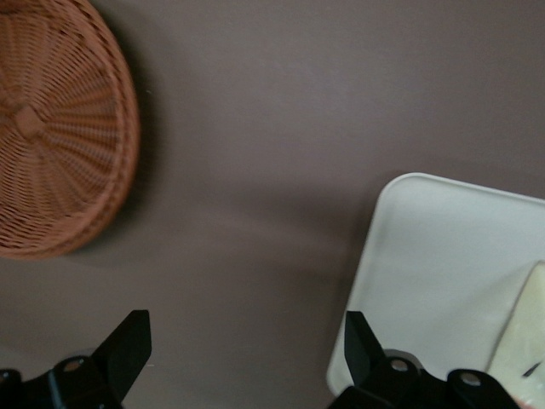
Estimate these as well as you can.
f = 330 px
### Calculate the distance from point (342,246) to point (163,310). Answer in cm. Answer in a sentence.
The direct distance between point (342,246) and point (163,310) works out to 22.9 centimeters.

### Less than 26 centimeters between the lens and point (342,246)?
no

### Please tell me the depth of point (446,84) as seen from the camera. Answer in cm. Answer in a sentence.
Seen from the camera, point (446,84) lies at a depth of 30.0 centimeters.

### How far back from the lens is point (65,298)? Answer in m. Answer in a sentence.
The depth of point (65,298) is 0.420 meters.

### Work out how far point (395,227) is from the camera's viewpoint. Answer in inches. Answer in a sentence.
In this image, the depth of point (395,227) is roughly 13.1 inches.

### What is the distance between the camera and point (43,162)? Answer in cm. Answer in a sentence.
The depth of point (43,162) is 36.9 centimeters.

